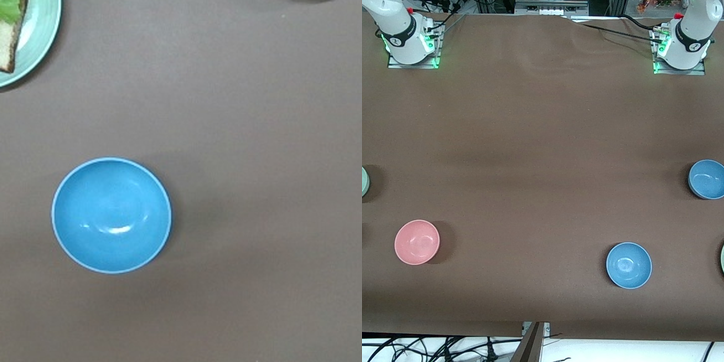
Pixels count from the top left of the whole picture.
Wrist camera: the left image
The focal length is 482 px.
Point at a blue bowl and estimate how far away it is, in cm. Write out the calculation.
Location: (111, 216)
Opposite edges: (51, 215), (171, 215)
Size in the image = 171 - 51 = 120 px
Real size ~ 13.8 cm
Distance from the camera = focal length * real size / size in the image = 482 * 13.8 / 120 = 55.4 cm
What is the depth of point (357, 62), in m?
0.575
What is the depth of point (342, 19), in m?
0.566
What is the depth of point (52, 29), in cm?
54.6
